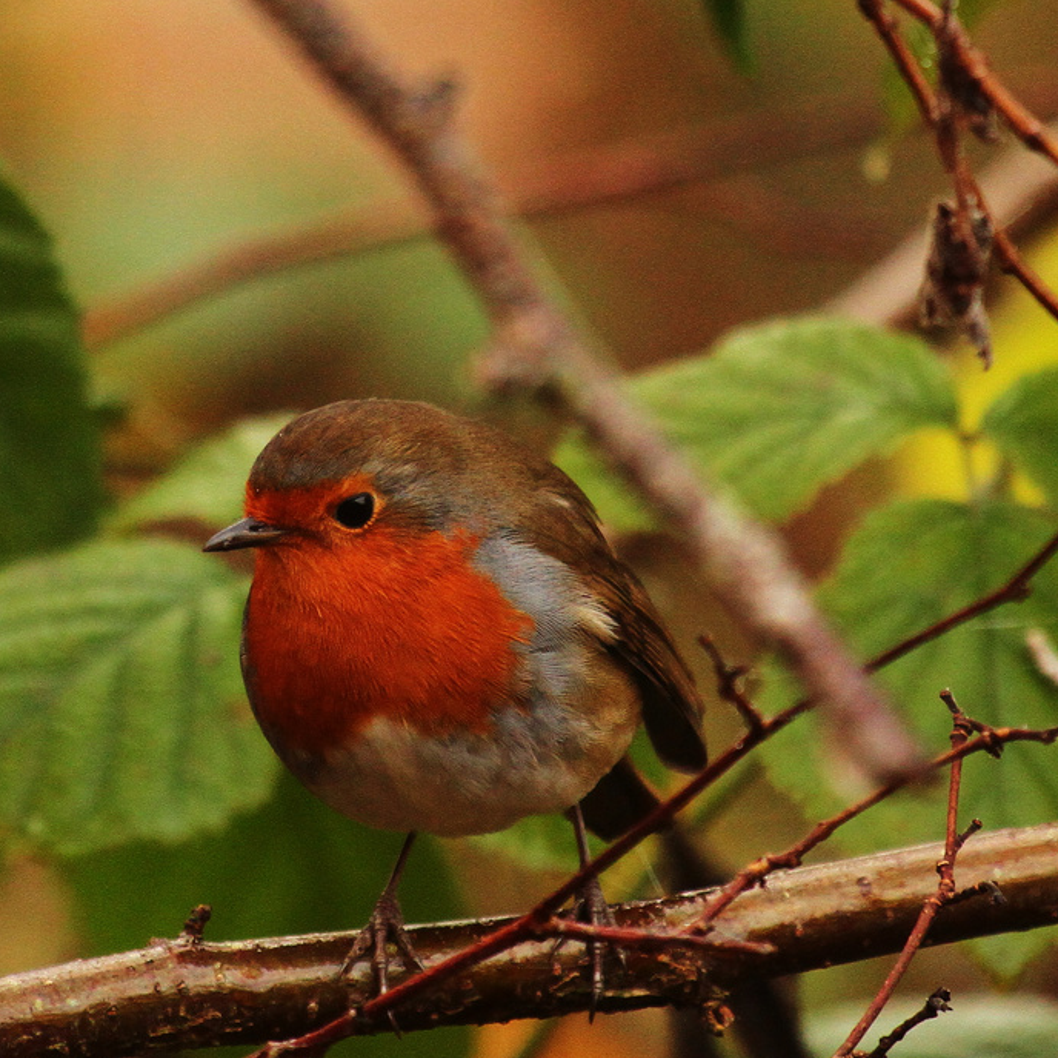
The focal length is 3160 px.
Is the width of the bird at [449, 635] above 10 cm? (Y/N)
N
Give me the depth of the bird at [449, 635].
59.4 cm
